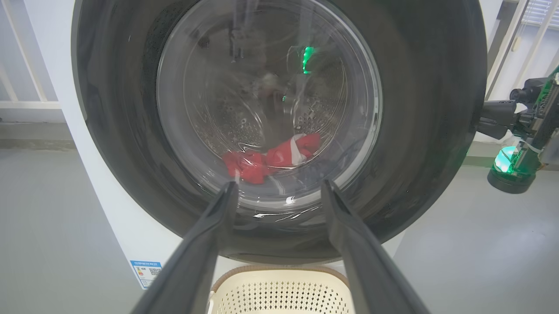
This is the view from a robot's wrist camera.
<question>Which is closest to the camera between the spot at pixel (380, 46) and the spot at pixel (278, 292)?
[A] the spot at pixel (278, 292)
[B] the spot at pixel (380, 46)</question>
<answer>[B]</answer>
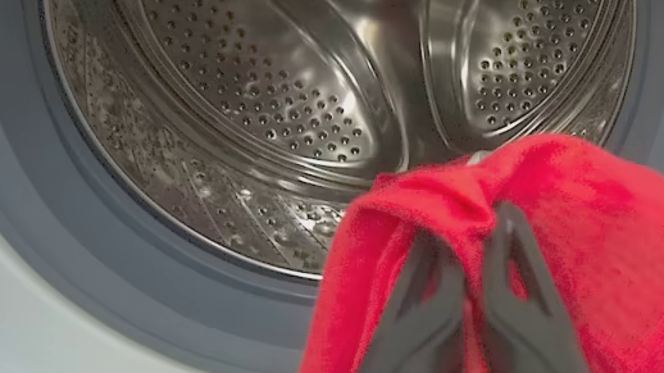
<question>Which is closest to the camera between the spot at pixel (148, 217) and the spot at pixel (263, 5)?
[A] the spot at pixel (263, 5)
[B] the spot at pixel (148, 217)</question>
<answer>[B]</answer>
